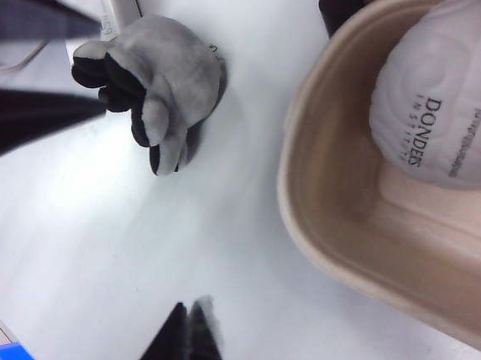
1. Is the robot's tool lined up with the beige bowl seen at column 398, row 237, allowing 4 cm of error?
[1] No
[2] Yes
[1] No
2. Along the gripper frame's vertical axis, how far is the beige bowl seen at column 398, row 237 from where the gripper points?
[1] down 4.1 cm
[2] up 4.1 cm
[1] down 4.1 cm
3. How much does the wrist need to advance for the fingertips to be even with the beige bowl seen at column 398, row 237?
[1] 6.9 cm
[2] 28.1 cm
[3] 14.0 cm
[1] 6.9 cm
